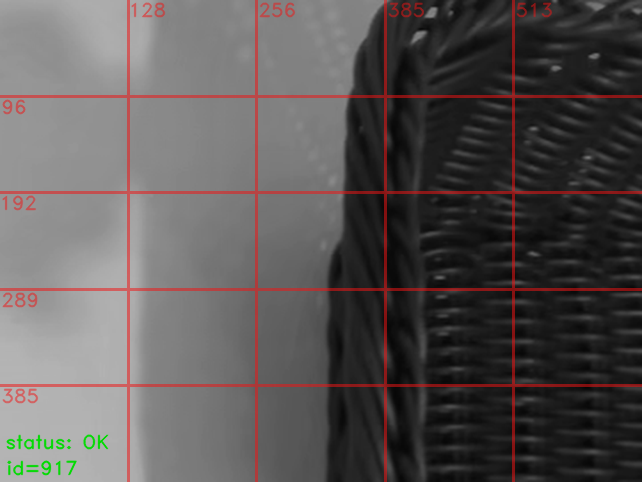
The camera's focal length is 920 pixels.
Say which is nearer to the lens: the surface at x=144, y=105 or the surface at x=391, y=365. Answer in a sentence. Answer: Between the surface at x=144, y=105 and the surface at x=391, y=365, the one closer to the camera is the surface at x=391, y=365.
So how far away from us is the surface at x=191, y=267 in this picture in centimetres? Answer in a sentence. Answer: From the lens, the surface at x=191, y=267 is about 28.0 centimeters away.
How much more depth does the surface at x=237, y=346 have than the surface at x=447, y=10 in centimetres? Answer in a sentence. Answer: Taking the surface at x=447, y=10 as the reference, the surface at x=237, y=346 is farther away by 6.6 centimeters.
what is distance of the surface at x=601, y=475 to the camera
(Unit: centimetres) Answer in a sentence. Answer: The photo places the surface at x=601, y=475 at a depth of 29.7 centimeters.
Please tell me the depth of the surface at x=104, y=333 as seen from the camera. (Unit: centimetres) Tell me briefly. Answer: The depth of the surface at x=104, y=333 is 26.6 centimeters.
